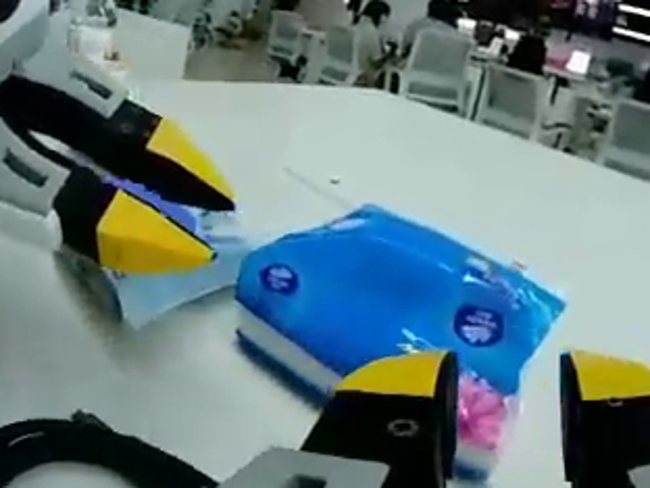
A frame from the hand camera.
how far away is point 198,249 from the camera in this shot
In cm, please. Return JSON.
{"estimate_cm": 19.5}
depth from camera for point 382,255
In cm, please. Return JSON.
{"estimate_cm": 18.8}
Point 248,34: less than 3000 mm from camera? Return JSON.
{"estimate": false}
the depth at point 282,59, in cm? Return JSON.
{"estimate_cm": 430.2}
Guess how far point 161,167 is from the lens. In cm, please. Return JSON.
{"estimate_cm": 20.5}
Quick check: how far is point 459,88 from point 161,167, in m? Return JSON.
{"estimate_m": 2.945}
